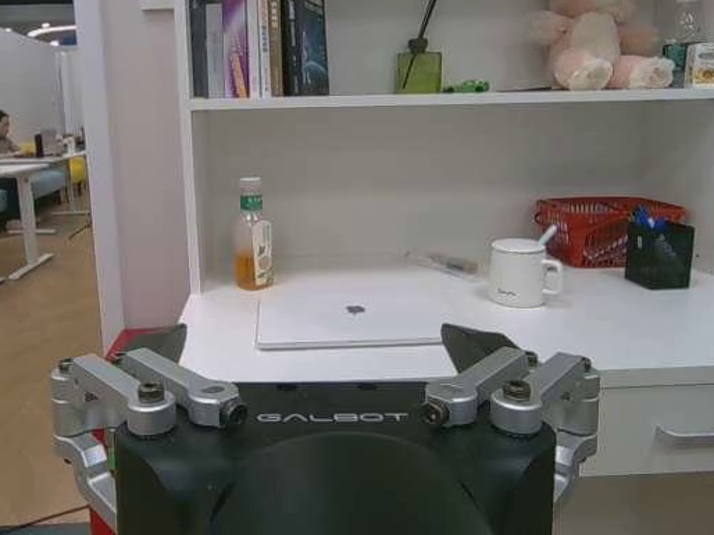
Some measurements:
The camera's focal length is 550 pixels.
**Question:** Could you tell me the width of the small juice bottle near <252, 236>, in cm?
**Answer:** 7 centimeters

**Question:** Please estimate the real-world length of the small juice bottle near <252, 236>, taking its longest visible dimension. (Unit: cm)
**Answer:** 20 centimeters

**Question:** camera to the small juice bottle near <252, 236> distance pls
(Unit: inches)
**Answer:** 39 inches

